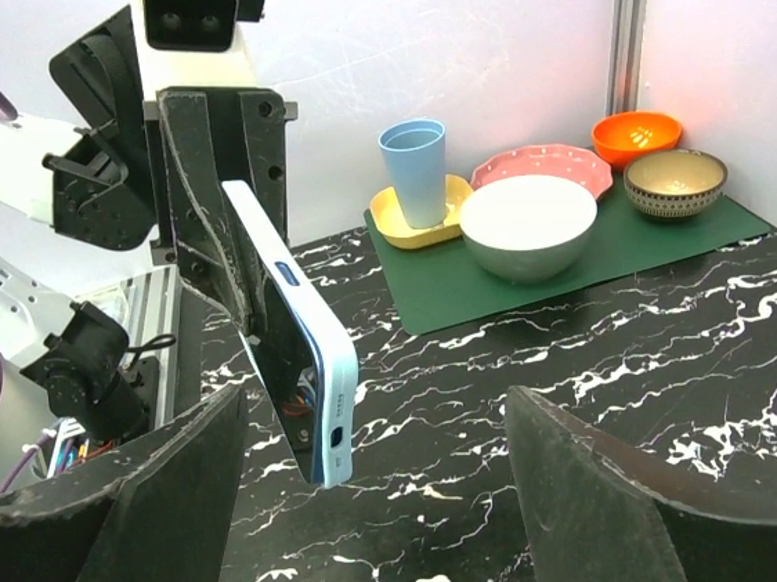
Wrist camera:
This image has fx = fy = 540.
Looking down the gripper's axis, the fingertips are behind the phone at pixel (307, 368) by 2.8 cm.
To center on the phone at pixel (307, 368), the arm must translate left.
